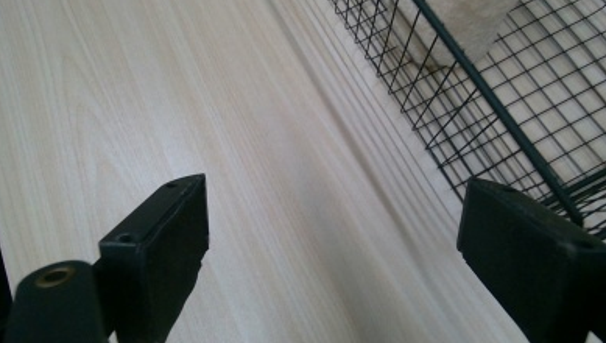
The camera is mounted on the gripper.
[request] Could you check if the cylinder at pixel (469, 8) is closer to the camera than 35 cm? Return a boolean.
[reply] true
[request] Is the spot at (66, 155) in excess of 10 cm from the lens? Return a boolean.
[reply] true
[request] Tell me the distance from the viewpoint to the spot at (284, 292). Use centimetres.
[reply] 17.9
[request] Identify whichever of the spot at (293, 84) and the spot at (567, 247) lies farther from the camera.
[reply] spot at (293, 84)
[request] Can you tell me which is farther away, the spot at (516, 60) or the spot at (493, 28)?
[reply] spot at (516, 60)
